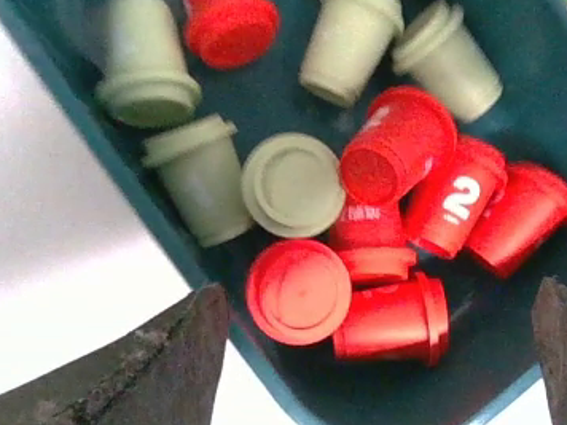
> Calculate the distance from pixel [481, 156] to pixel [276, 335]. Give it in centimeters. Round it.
approx 10 cm
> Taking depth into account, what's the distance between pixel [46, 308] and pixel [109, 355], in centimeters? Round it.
I get 15 cm.
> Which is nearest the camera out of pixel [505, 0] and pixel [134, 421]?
Going with pixel [134, 421].
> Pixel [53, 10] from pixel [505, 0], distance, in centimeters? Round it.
About 17 cm apart.
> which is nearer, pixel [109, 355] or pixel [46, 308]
Pretty sure it's pixel [109, 355].
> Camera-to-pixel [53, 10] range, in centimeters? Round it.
Roughly 24 cm.
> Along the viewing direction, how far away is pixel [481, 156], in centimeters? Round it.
24 cm from the camera.
